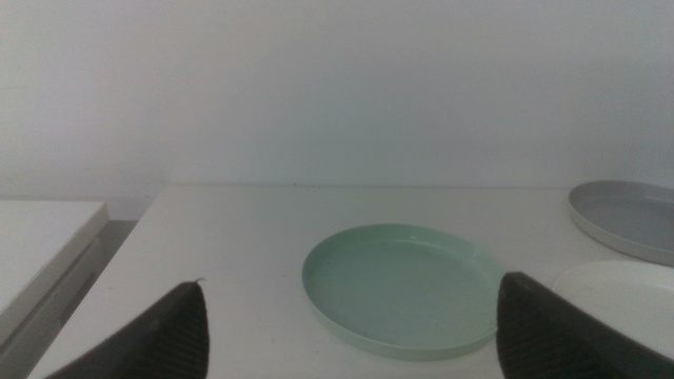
<question>Tell me which of the grey bowl at (623,214) and the mint green bowl at (405,284) is more distant from the lens.</question>
<answer>the grey bowl</answer>
<question>how much deeper in the frame is the spot at pixel (52,155) than the white bowl at (621,290)
I need it in centimeters.</question>
<answer>18.0 cm</answer>
<question>Distance of the mint green bowl at (405,284) relative to the spot at pixel (669,200)? I need it in centimeters.</question>
<answer>40.9 cm</answer>
<question>What's the camera's distance to the spot at pixel (378,51)? I need it in centimeters.</question>
<answer>57.2 cm</answer>
